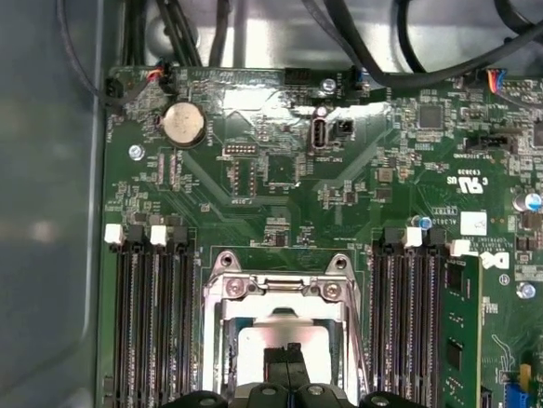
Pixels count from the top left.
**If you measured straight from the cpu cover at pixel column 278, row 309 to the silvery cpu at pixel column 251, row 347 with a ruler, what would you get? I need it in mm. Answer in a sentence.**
It comes to 21 mm.

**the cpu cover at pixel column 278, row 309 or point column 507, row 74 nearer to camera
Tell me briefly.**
Looks like the cpu cover at pixel column 278, row 309.

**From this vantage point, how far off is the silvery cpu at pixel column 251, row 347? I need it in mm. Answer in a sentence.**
It's 167 mm away.

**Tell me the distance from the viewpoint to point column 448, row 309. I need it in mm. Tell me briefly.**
170 mm from the camera.

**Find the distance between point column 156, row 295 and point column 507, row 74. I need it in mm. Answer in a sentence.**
I'd say 217 mm.

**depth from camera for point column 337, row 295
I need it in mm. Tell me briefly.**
Around 174 mm.

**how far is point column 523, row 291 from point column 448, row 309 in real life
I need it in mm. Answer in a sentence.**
I get 44 mm.

